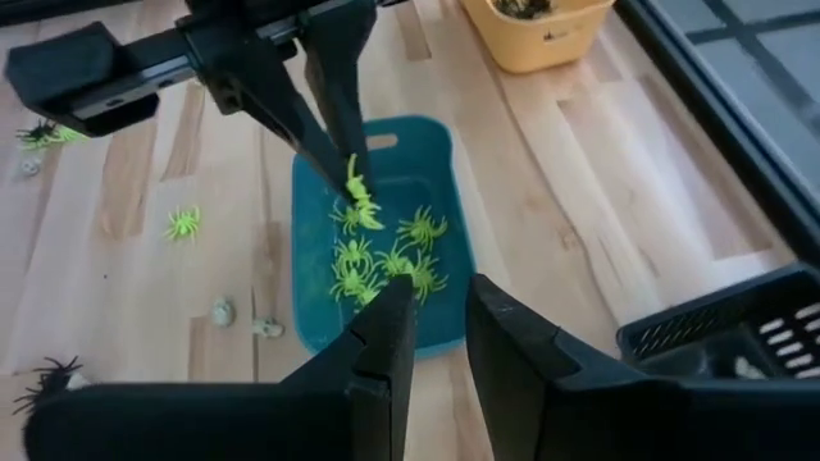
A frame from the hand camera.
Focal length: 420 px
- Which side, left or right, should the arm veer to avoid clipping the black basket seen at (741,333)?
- left
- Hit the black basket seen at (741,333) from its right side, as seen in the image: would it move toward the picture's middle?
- yes
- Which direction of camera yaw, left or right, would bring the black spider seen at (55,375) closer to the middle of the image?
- left
